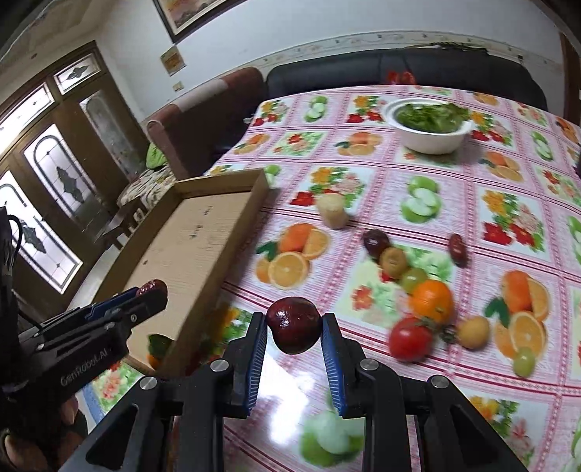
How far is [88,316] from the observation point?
0.129 metres

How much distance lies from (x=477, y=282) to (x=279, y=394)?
19.6 cm

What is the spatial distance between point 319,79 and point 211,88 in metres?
0.685

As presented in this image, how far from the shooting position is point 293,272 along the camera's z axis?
9.47 inches

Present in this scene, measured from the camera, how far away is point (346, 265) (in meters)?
0.226

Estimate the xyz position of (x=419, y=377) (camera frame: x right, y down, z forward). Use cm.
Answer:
(9.4, 10.0, 13.4)

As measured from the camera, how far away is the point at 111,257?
222.9 cm

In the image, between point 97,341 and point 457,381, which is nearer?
point 97,341

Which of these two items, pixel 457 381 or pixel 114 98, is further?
pixel 114 98

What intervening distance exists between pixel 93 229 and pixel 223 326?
317.4 cm

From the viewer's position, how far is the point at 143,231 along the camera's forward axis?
35.4 cm

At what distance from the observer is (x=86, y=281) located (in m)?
2.126

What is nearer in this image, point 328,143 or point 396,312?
point 396,312

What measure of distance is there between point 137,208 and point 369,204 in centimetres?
184.7

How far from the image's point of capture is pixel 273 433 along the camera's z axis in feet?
0.438

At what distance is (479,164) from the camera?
0.859 ft

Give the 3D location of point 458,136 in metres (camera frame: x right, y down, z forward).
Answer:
(0.228, -0.143, 0.251)
